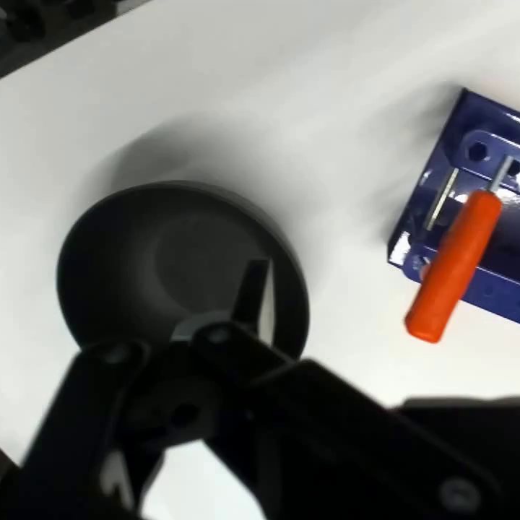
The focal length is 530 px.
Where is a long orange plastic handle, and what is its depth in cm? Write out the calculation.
Location: (451, 269)
Opposite edges: (416, 336), (493, 193)
Apparent span = sqrt((493 - 416)^2 + (336 - 193)^2) = 162 px
True span: about 8.8 cm
Depth = focal length * true span / apparent span = 530 * 8.8 / 162 = 28.8 cm
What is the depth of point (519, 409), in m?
0.094
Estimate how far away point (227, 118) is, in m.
0.410
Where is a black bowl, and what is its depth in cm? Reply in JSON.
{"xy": [165, 240], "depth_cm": 43.9}
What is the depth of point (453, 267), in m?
0.282
